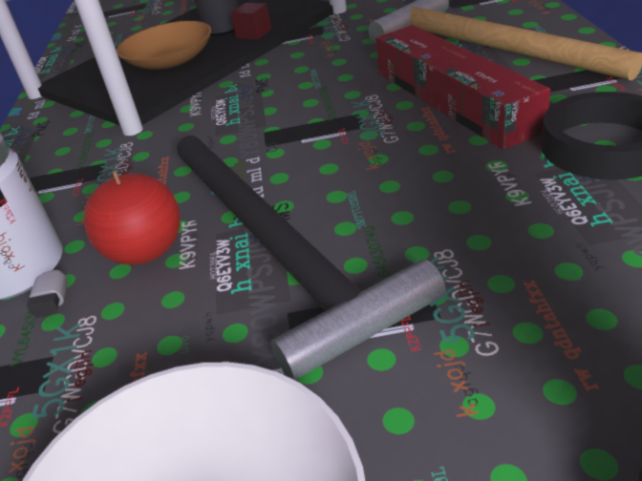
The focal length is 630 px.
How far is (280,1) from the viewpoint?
2.889 feet

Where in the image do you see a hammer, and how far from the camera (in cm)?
[510, 39], 65.6 cm

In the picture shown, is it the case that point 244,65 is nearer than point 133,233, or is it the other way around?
point 133,233

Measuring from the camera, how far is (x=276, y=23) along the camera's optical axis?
0.814 meters

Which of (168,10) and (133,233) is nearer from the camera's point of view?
(133,233)

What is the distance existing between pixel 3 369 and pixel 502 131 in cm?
41.3

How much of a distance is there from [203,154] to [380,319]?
249mm

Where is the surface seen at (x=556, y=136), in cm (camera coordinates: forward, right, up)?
(49.3, 17.9, 7.9)

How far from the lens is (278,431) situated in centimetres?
32.6

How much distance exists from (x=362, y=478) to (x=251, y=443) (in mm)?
76

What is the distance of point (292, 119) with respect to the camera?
62.6cm

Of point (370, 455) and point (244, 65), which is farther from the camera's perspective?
point (244, 65)

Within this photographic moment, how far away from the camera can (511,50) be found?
2.171 feet

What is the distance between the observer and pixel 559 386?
13.67 inches

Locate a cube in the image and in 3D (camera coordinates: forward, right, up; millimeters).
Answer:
(251,20), at (766, -84, 268)

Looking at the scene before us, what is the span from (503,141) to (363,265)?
0.579 feet

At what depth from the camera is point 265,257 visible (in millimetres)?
465

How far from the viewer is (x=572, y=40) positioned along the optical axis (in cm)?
61.8

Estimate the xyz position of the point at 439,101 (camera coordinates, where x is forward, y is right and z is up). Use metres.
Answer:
(0.590, 0.109, 0.128)

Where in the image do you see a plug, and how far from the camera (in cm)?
(47,293), 44.3 cm
